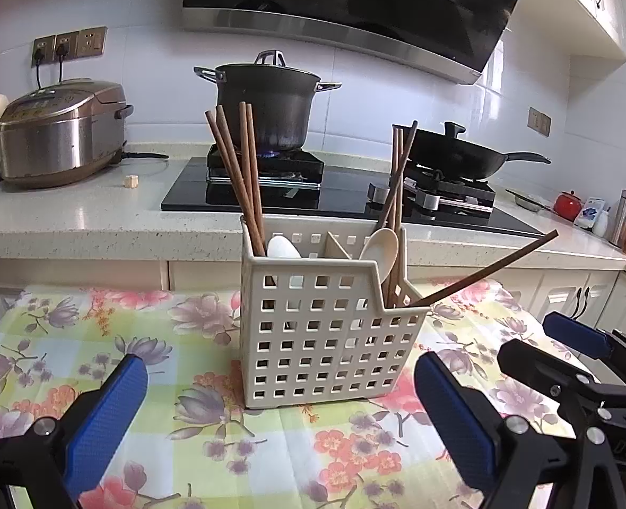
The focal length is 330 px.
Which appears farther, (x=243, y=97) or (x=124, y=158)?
(x=124, y=158)

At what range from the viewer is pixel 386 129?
989mm

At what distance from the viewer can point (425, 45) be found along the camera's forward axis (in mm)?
777

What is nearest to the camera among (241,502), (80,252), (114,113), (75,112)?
(241,502)

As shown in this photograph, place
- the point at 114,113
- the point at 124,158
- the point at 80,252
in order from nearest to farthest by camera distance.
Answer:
1. the point at 80,252
2. the point at 114,113
3. the point at 124,158

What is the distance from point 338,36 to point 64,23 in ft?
2.67

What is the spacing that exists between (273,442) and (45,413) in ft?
0.67

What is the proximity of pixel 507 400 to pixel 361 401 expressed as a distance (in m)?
0.18

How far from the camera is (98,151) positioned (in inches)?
20.99

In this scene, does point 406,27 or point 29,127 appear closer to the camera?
point 29,127

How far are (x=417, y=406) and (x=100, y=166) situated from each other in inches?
27.36

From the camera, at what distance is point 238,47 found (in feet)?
2.53

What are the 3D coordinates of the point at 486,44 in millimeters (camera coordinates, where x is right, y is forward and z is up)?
(559, 760, 651)

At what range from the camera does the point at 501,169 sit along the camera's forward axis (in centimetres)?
117.1

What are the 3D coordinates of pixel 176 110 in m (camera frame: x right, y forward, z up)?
(-0.376, 0.806, 0.411)

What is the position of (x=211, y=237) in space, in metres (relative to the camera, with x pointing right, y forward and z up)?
(-0.117, 0.365, 0.020)

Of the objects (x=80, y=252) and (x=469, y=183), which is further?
(x=469, y=183)

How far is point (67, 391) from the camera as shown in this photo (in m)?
0.22

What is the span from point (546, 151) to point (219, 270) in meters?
1.55

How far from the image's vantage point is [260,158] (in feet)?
1.88

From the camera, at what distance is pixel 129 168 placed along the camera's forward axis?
25.53 inches

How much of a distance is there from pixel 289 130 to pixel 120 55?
0.60m

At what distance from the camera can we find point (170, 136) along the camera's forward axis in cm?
83.2
